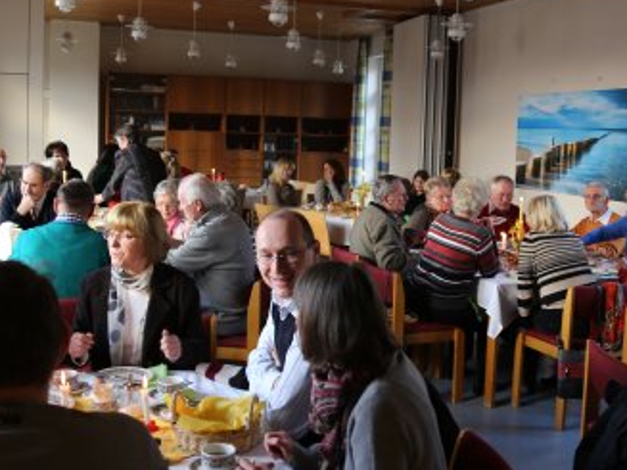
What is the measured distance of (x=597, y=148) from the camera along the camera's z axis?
834cm

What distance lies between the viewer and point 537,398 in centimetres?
532

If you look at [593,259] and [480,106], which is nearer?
[593,259]

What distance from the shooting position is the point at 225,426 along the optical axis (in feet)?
7.49

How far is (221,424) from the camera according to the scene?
7.53ft

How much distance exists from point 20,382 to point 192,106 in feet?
45.8

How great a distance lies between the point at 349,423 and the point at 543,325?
11.1ft

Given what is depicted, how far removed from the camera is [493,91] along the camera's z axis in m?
10.5

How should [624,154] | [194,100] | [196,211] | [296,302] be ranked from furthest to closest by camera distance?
[194,100], [624,154], [196,211], [296,302]

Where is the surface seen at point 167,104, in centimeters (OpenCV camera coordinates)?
(-254, -230, 1499)

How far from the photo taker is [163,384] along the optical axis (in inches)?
110

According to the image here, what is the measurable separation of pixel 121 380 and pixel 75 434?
60.3 inches

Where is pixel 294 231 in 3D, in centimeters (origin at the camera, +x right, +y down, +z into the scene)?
(-6, -1, 296)

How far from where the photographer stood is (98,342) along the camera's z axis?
10.5 ft

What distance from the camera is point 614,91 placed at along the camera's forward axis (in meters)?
8.09

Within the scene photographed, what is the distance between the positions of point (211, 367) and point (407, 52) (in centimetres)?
977

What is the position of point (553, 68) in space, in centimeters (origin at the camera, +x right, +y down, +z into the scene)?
(267, -186, 918)

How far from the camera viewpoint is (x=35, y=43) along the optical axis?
1020 cm

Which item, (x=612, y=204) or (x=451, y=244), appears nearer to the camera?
(x=451, y=244)

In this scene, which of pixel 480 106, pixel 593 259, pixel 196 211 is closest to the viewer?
pixel 196 211

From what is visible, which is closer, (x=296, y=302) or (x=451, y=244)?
(x=296, y=302)

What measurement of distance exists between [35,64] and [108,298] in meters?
7.67

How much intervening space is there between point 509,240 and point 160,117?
382 inches
